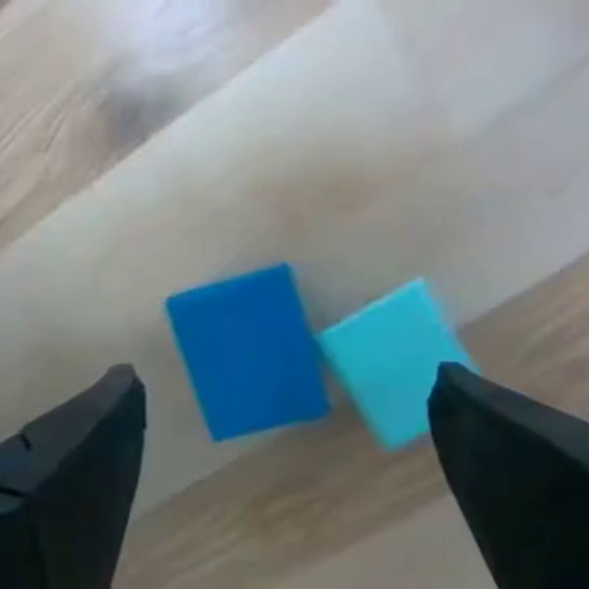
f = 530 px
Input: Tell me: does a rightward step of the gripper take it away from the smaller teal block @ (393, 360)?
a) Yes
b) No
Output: b
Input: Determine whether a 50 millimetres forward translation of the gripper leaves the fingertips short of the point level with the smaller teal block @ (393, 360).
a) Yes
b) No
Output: b
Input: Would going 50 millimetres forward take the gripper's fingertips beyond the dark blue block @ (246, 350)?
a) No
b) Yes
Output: b
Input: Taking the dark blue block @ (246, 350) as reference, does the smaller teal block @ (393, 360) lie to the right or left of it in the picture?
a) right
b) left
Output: a
